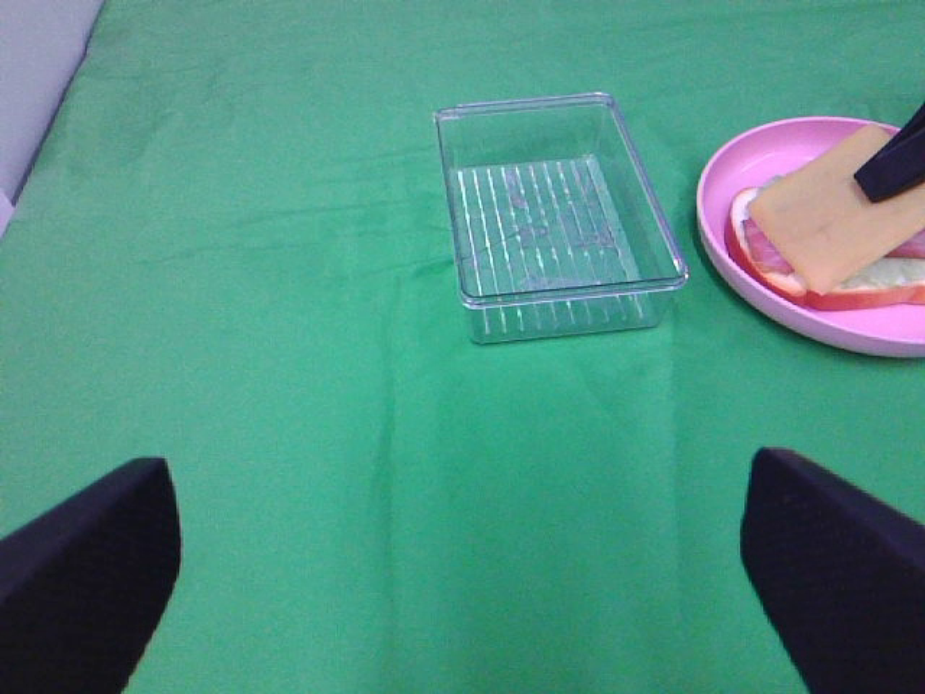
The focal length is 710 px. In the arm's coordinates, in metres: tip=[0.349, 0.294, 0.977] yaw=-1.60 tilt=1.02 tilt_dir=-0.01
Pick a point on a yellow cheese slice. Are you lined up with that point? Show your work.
Yellow cheese slice: pixel (814, 213)
Where the gripper would land if lowered straight down: below the picture
Error right in the picture: about 0.216 m
Error up in the picture: about 0.271 m
Picture right, in the arm's axes = (cos(yaw), sin(yaw)) = (cos(-1.60), sin(-1.60)) = (-0.029, -1.000)
Picture up, in the arm's axes = (-sin(yaw), cos(yaw)) = (1.000, -0.029)
Move = error right * picture right + error up * picture up = 0.216 * (-0.029, -1.000) + 0.271 * (1.000, -0.029) = (0.265, -0.224) m
Target = tip + move = (0.349, 0.294) + (0.265, -0.224) = (0.614, 0.070) m
Length of the move = sqrt(0.265^2 + (-0.224)^2) = 0.347 m
Lined up (within 0.02 m)? 0.347 >= 0.02, so no
